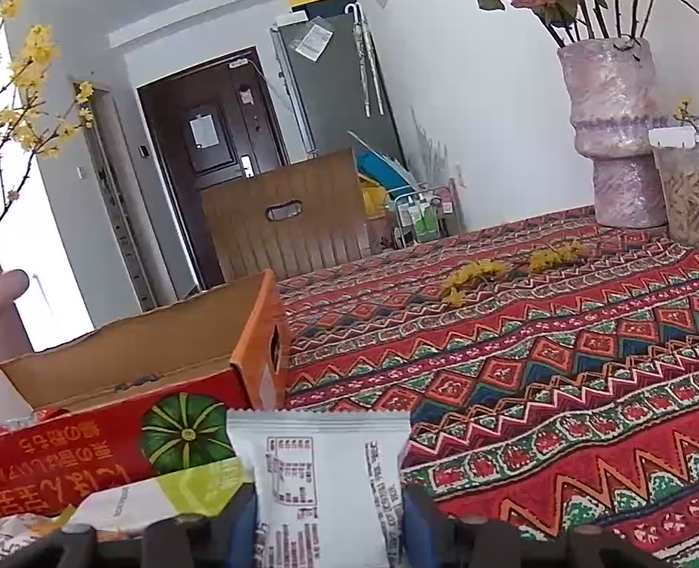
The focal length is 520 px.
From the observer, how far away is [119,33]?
13.234 feet

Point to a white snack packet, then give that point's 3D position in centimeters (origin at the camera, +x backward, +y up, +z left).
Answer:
[324, 499], at (-11.7, -5.1, 0.6)

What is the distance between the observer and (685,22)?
0.481 meters

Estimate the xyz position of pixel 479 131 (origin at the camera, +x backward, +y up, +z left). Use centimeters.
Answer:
(-159.0, 49.9, -41.3)

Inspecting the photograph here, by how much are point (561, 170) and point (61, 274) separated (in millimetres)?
2638

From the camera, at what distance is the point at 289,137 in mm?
4693

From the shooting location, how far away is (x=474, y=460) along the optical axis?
241 mm

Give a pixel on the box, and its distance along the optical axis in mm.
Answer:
[51,478], 258 mm

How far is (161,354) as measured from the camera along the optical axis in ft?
1.573

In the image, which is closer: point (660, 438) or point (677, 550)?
point (677, 550)

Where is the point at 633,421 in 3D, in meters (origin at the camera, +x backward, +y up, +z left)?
(-0.230, -0.064, -0.145)

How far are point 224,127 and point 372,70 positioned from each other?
213.3cm

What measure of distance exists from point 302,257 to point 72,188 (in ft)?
7.837

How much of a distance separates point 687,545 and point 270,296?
0.329 metres

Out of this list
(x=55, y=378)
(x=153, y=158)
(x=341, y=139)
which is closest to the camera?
(x=55, y=378)

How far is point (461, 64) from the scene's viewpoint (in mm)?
1553

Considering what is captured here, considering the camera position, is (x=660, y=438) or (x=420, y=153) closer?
(x=660, y=438)

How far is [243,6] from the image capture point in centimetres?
415.3

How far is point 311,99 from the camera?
3038mm
